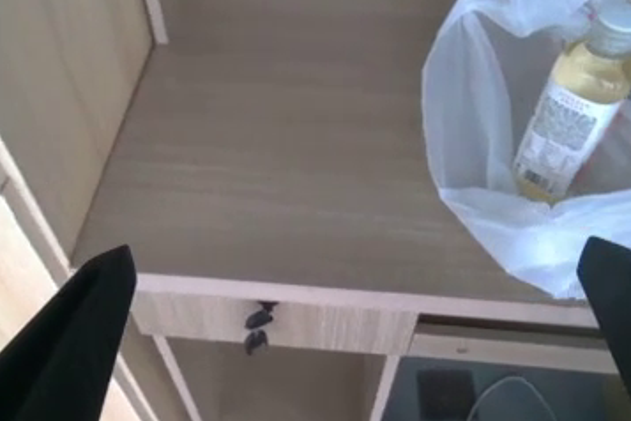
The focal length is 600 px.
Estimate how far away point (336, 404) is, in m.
1.032
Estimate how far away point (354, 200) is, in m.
0.543
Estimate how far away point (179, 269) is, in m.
0.499
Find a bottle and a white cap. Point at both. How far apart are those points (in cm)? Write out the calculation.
Bottle: at (592, 78), depth ≈ 43.8 cm
White cap: at (621, 27), depth ≈ 41.1 cm
Difference in the image plane ≈ 2.7 cm
Depth difference = 43.8 − 41.1 = 2.7 cm
Total distance = √(difference in the image plane² + depth difference²) = √(2.7² + 2.7²) = 3.8 cm
